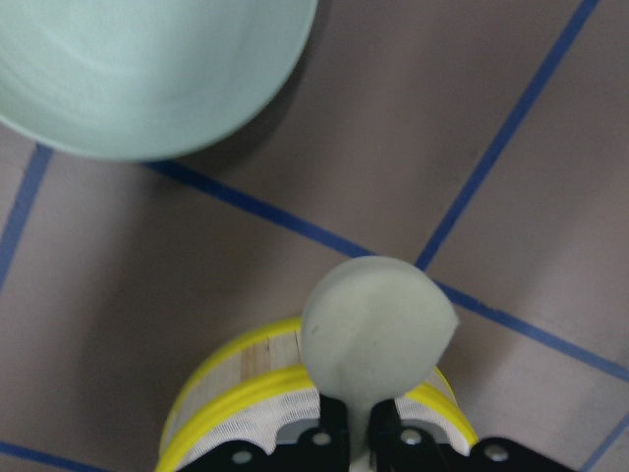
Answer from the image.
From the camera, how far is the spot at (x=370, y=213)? 293 mm
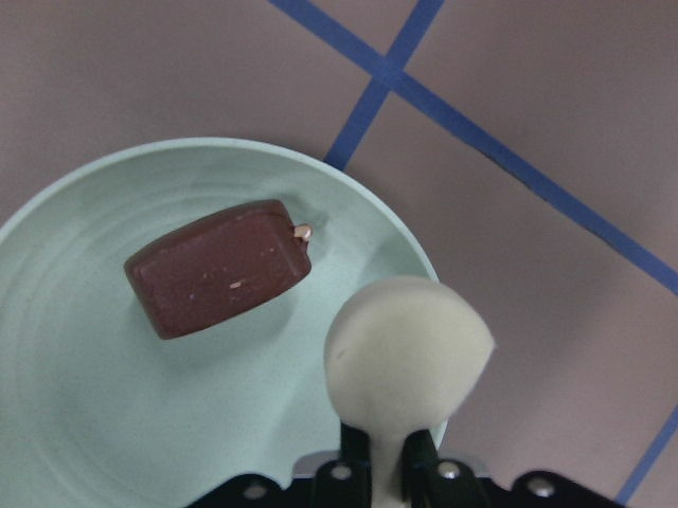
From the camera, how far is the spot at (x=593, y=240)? 248 mm
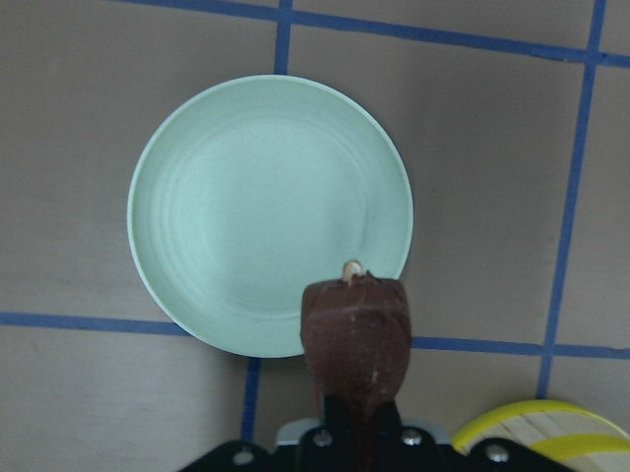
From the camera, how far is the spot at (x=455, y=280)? 366 mm
